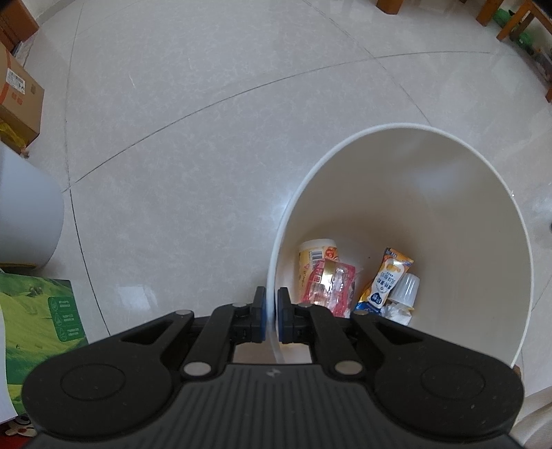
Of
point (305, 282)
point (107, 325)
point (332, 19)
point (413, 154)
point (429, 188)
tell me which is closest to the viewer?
point (413, 154)

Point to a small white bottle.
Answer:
[405, 286]

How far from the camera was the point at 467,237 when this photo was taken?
206 millimetres

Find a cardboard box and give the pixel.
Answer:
[17, 93]

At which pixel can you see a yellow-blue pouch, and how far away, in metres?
[386,279], 0.280 metres

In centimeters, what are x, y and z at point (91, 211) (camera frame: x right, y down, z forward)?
(-33.8, -4.1, 40.5)

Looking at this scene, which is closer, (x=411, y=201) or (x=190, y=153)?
(x=411, y=201)

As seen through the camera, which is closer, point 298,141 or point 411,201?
point 411,201

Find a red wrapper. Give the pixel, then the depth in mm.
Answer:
(331, 286), 299 mm

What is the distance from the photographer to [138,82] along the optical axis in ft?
1.531

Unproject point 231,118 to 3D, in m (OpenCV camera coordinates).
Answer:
(-0.078, -0.209, 0.450)

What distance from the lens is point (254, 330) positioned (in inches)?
4.10

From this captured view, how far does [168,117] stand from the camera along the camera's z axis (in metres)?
0.448

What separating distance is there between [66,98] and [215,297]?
2.118 ft

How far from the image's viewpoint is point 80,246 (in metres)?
0.394

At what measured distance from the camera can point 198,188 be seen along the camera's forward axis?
421mm

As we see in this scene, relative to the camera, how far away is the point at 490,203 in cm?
17.1

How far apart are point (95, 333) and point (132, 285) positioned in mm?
124

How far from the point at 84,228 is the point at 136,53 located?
1.501 ft

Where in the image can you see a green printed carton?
[41,324]

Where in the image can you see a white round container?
[24, 214]

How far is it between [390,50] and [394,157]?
0.571 metres

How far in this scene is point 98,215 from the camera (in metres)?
0.405
